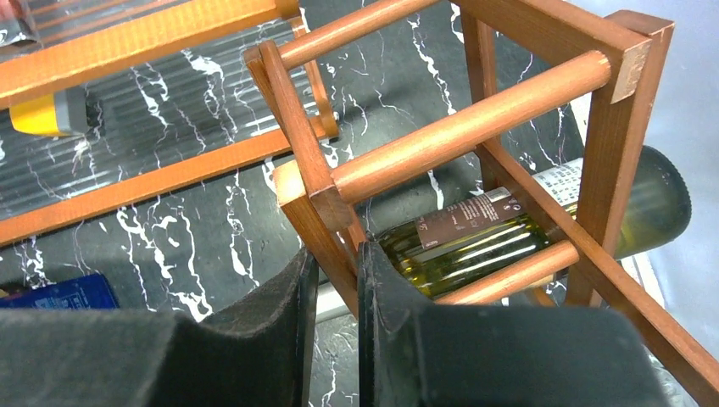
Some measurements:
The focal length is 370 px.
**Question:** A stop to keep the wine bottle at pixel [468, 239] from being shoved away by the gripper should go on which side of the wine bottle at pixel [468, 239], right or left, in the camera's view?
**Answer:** Right

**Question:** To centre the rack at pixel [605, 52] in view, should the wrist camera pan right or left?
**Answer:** Right

